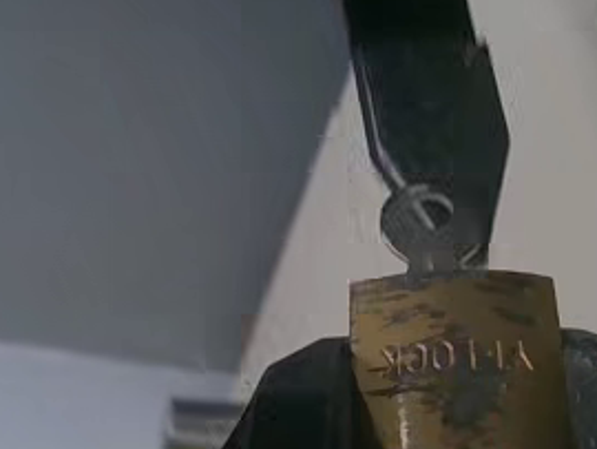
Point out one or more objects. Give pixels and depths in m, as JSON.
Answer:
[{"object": "brass padlock", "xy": [454, 370], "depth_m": 0.090}, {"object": "key", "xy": [421, 222], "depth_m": 0.118}]

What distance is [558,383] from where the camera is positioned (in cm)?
8.8

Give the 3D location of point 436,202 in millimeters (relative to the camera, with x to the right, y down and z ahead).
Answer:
(19, -3, 121)

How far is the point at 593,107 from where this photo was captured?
0.28 meters

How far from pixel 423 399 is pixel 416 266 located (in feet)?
0.09

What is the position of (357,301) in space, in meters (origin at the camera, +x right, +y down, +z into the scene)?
(0.007, 0.009, 0.098)

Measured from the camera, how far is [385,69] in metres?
0.14

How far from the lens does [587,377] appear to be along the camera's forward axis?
8.3 cm

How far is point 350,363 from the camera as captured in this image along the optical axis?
9.3cm

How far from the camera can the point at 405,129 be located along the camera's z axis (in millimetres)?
132

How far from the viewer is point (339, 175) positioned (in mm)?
579

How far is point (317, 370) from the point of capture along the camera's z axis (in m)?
0.09
